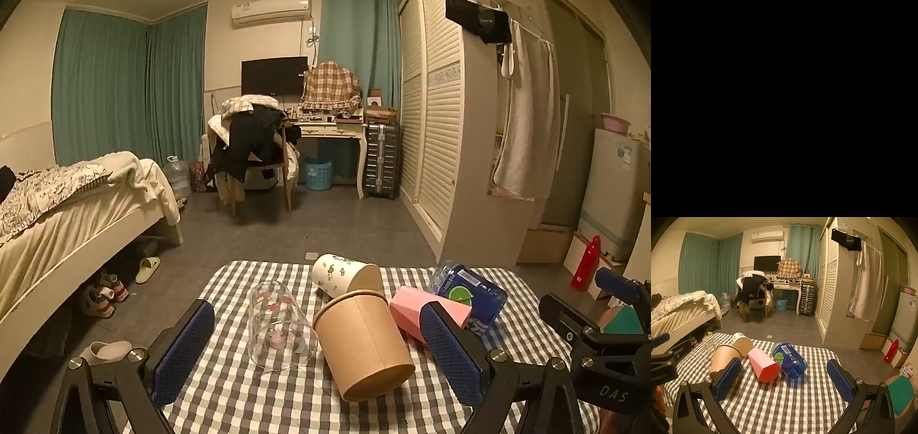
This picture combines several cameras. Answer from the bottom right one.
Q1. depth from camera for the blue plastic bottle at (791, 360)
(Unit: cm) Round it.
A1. 25cm, roughly.

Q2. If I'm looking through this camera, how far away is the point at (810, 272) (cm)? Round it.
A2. Around 218cm.

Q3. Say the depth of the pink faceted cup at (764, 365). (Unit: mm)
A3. Maybe 229mm.

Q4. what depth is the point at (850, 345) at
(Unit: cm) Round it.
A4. The camera is 120cm from the point at (850, 345).

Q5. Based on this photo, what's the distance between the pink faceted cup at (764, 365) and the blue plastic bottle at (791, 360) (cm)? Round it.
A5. Around 7cm.

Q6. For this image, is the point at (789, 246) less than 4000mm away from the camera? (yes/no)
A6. Yes.

